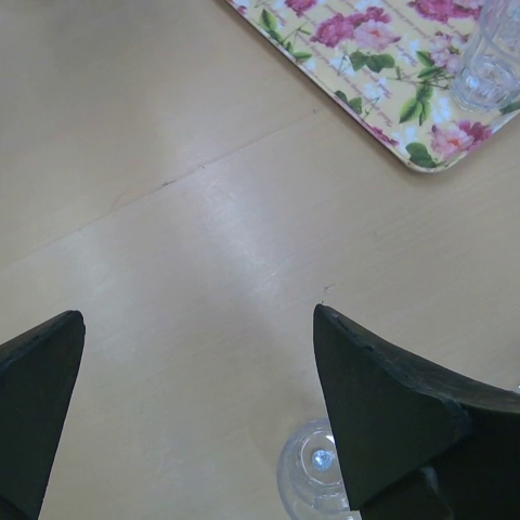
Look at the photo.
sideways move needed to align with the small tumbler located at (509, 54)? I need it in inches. 9.7 right
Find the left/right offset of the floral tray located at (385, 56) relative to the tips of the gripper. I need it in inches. 6.0 right
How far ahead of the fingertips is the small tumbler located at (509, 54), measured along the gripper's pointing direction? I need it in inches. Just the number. 10.5
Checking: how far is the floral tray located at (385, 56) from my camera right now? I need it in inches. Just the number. 14.1
